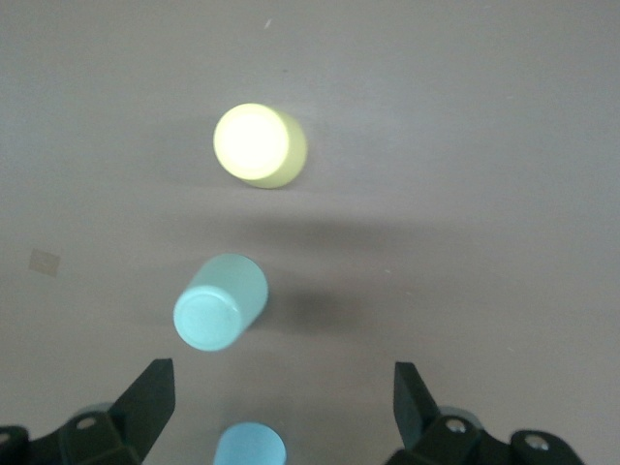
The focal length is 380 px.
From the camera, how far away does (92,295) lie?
0.388 meters

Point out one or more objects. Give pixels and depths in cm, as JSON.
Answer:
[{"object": "mint cup", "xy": [217, 306], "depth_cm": 29.5}, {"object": "yellow cup", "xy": [257, 145], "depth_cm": 27.7}, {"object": "blue cup", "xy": [250, 446], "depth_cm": 37.4}]

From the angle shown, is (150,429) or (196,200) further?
(196,200)

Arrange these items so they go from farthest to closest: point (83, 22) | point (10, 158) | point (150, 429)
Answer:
point (10, 158)
point (83, 22)
point (150, 429)

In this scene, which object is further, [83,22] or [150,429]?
[83,22]

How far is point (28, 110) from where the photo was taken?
360mm

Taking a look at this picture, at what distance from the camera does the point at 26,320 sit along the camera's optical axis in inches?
15.53

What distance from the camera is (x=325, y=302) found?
381 millimetres

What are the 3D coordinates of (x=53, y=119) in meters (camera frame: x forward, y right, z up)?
(0.361, -0.251, 0.111)

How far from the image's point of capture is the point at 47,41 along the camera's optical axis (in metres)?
0.349

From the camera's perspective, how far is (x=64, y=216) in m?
0.376

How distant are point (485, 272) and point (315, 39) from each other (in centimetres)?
27.7

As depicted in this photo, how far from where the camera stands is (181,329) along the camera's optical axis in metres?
0.297

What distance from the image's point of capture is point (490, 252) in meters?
0.367

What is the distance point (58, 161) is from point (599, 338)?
1.872 feet

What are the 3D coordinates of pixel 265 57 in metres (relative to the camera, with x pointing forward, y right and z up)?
(0.346, -0.043, 0.164)

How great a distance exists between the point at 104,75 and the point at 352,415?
16.65 inches

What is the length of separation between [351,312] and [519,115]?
247 millimetres
